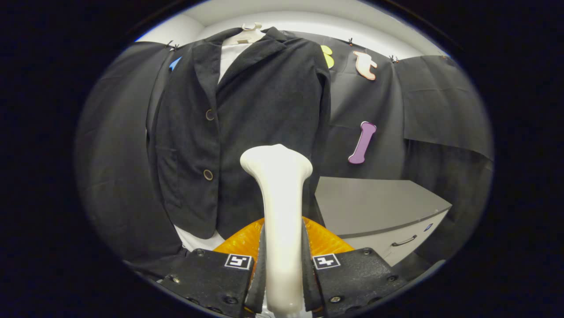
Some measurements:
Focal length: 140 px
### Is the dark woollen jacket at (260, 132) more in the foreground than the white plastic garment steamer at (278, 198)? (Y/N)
N

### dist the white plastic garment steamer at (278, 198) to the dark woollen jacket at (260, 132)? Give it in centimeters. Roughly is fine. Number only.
16

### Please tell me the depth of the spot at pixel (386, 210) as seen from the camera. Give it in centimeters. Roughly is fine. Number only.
26

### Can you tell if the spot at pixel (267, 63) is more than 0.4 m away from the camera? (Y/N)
N

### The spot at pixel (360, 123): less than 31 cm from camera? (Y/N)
N

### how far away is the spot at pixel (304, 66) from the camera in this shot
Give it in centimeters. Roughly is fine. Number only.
24

